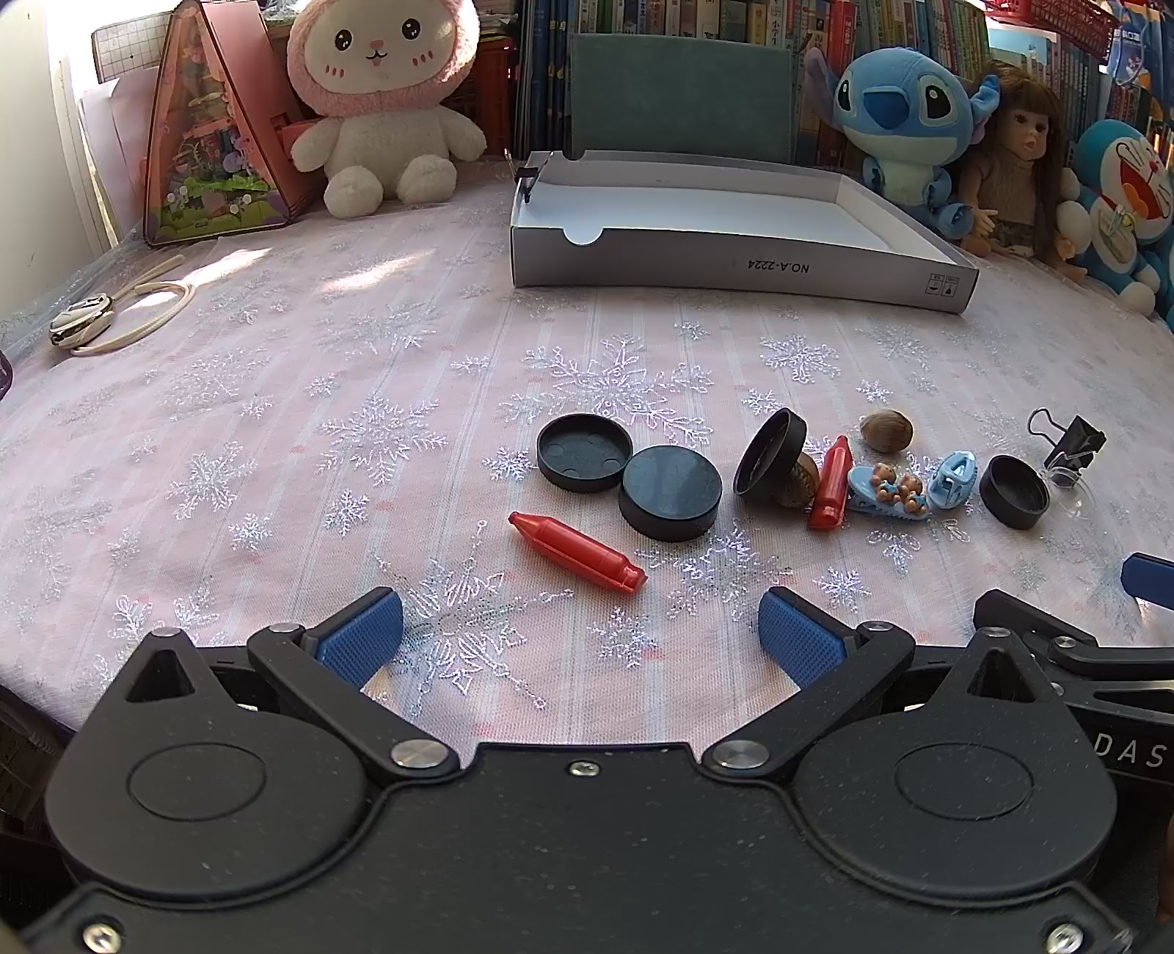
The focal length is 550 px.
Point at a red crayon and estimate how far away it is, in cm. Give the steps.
Location: (577, 550)
Edge pixels: (508, 516), (642, 586)
Span in pixels = sqrt((642 - 508)**2 + (586 - 516)**2) = 151 px
Physical span ~ 4.7 cm
Distance from the camera = focal length * physical span / span in pixels = 550 * 4.7 / 151 = 17.1 cm
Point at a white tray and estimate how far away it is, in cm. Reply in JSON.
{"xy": [734, 271], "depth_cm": 28.7}
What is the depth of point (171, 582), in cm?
15.1
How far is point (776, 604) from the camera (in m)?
0.13
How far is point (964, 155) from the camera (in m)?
0.41
